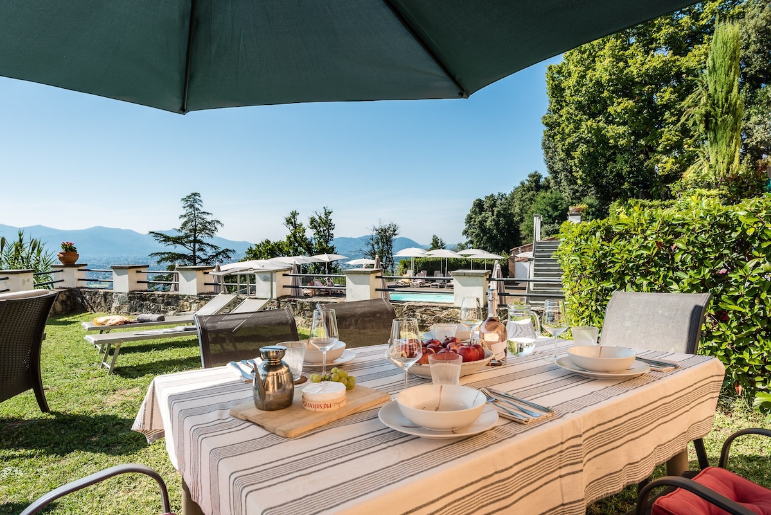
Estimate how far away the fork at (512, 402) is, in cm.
112.5
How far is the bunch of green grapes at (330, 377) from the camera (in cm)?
122.6
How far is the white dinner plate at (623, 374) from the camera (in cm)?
142.1
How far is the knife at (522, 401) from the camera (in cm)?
113.3
